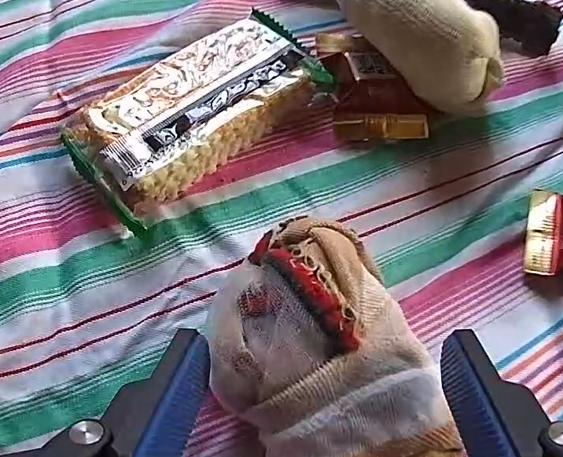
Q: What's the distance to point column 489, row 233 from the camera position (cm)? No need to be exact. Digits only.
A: 18
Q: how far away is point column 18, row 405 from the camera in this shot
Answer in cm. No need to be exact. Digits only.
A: 14
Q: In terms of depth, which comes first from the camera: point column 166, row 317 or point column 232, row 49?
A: point column 166, row 317
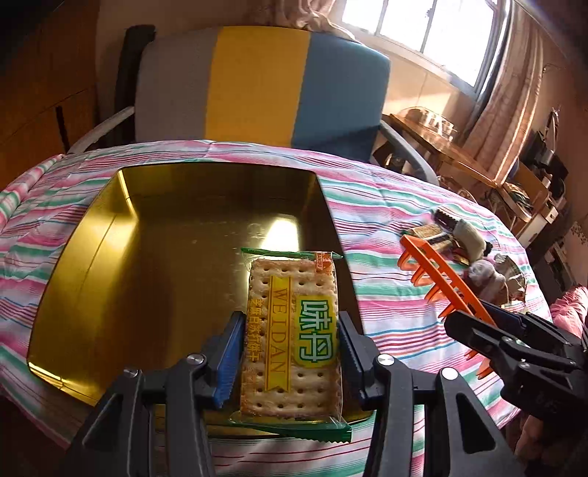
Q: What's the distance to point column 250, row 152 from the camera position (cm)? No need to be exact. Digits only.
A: 39
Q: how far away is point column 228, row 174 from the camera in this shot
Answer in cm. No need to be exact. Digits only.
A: 27
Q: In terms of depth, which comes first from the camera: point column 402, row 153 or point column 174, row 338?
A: point column 174, row 338
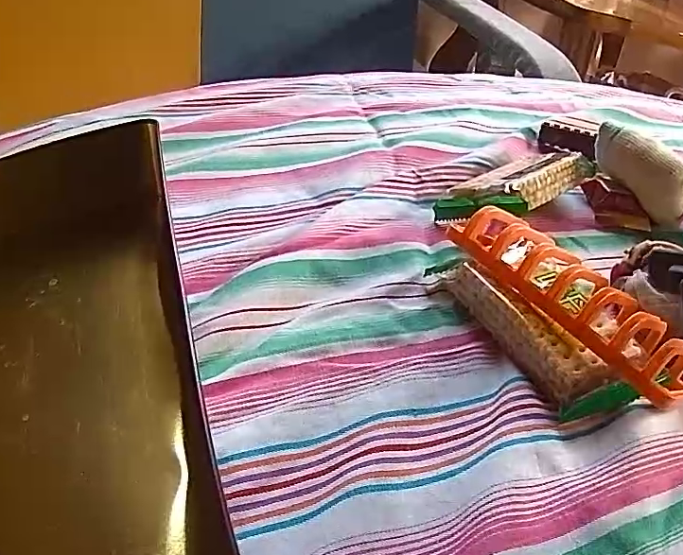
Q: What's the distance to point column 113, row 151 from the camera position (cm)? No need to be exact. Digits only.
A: 31
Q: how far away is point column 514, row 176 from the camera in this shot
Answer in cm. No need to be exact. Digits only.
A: 35
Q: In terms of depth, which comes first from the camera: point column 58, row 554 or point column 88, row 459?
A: point column 58, row 554
